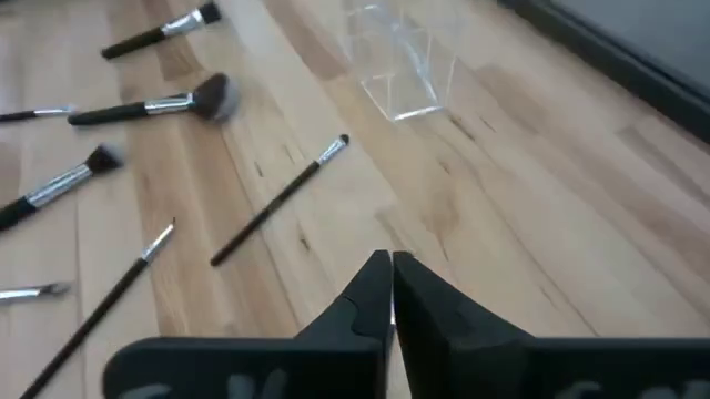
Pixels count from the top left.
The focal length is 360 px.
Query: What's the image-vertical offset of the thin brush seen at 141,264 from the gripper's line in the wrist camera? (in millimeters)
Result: 68 mm down.
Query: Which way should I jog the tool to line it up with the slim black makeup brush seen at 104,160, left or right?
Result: Left.
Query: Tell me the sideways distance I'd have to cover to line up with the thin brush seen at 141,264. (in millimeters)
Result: 155 mm to the left.
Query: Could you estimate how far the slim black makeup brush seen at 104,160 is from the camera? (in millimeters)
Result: 286 mm.
